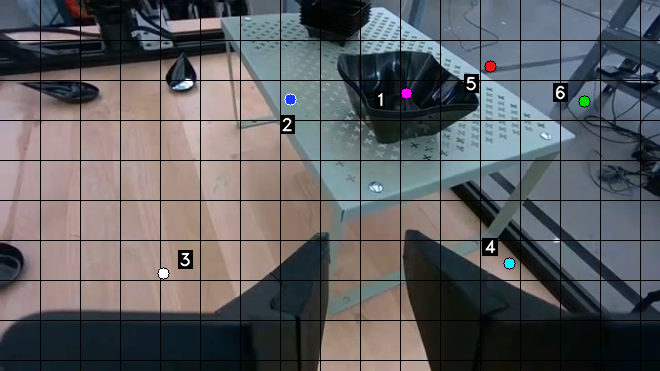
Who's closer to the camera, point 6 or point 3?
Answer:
Point 3
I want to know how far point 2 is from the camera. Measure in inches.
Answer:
11.2 inches
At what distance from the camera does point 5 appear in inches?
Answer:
108.4 inches
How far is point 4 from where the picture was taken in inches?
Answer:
14.6 inches
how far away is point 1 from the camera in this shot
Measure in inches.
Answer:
11.5 inches
